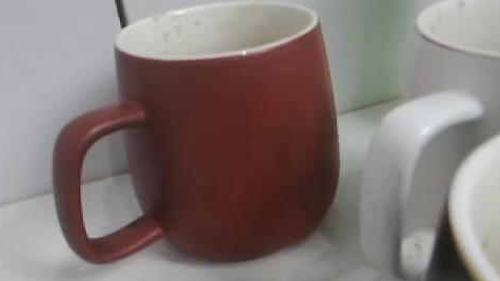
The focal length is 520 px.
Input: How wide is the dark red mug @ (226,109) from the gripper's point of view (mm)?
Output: approximately 103 mm
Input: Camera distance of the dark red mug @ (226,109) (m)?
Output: approximately 0.173 m
